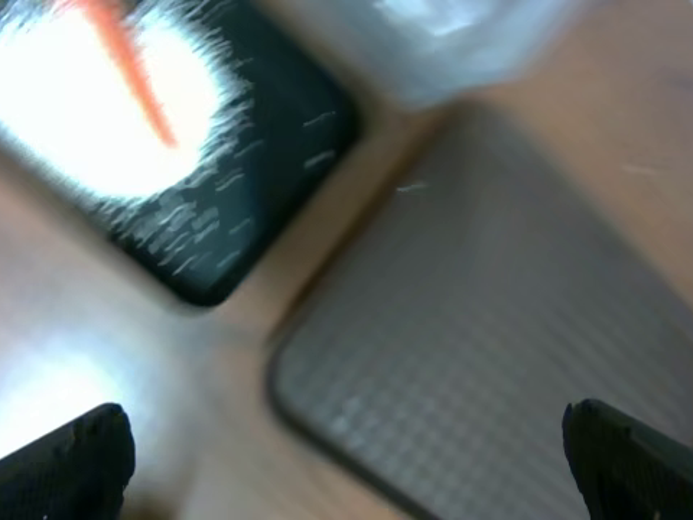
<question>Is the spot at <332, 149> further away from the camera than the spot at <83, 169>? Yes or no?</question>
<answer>Yes</answer>
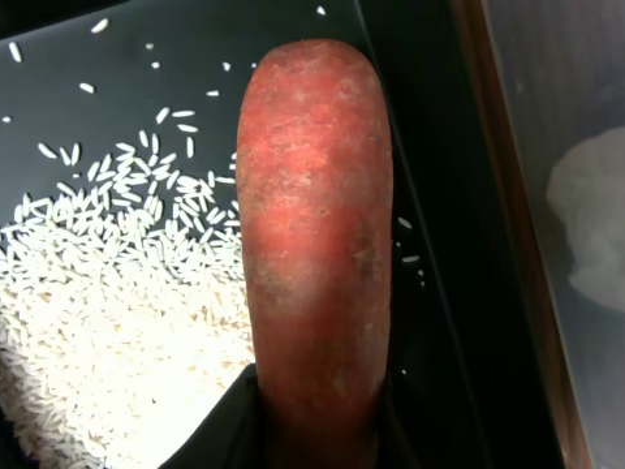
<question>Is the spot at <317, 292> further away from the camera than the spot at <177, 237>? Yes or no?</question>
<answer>No</answer>
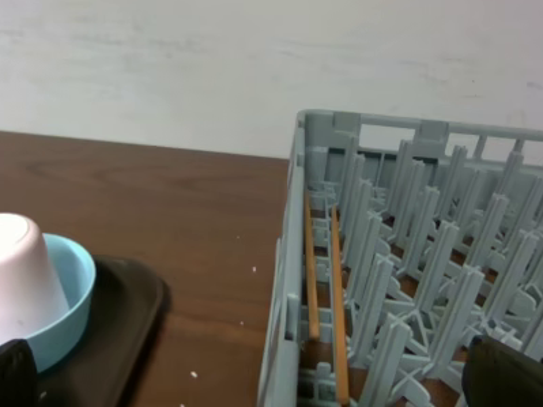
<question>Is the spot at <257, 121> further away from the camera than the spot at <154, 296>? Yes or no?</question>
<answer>Yes</answer>
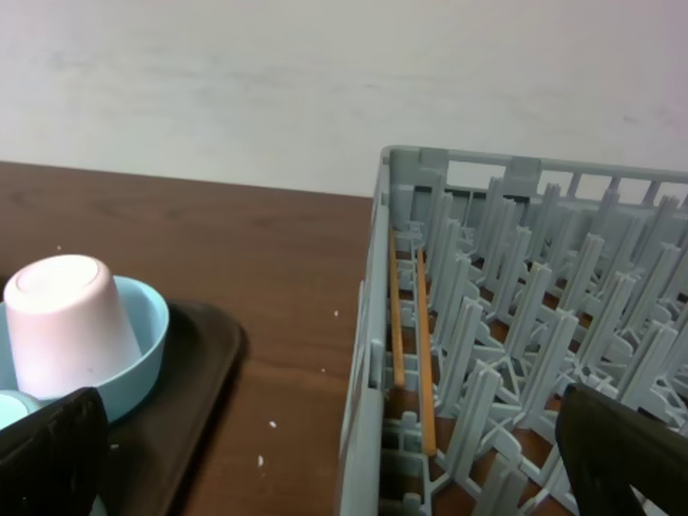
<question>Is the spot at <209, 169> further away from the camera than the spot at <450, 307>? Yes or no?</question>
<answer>Yes</answer>
